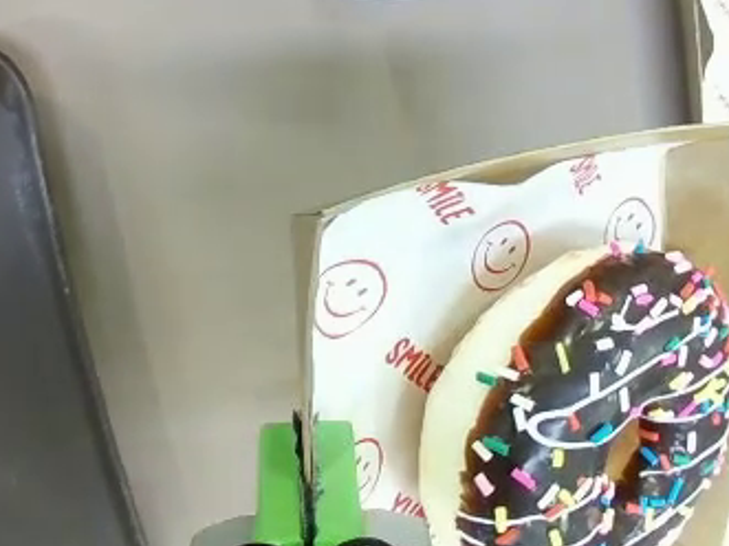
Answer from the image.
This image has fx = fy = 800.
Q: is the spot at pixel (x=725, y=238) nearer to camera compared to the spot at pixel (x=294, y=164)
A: Yes.
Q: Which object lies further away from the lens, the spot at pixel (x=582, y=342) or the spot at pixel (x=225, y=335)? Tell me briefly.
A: The spot at pixel (x=225, y=335) is the more distant one.
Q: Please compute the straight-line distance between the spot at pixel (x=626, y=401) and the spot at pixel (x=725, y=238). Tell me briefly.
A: Straight line: 5.5 centimeters.
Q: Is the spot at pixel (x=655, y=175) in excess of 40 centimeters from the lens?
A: No.
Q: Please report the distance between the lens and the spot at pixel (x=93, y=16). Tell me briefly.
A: Close to 31.3 centimeters.
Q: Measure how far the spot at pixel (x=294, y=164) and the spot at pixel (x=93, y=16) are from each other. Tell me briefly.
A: About 10.8 centimeters apart.
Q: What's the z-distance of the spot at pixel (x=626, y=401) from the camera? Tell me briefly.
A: I'd say 17.1 centimeters.
